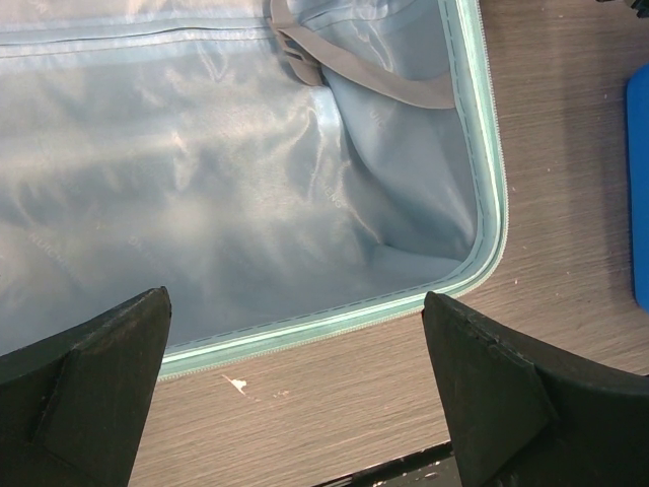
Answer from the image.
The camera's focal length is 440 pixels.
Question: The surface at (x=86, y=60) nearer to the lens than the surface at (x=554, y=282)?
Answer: yes

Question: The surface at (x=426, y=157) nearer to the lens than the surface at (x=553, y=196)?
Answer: yes

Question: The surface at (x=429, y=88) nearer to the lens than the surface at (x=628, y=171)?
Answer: yes

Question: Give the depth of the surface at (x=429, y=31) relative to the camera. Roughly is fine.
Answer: 284 mm

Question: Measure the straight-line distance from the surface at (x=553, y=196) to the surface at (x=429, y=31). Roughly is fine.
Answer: 230 mm

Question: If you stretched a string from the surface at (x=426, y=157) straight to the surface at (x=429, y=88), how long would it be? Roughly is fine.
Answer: 45 mm

